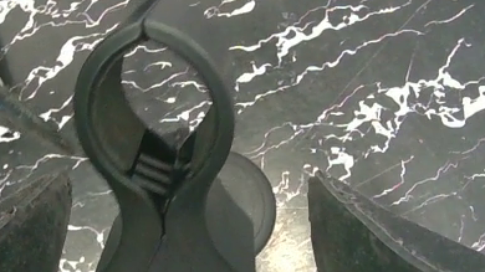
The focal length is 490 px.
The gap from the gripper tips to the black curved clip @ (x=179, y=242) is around 0.7 in.
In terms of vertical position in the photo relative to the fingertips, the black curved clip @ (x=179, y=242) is further down.
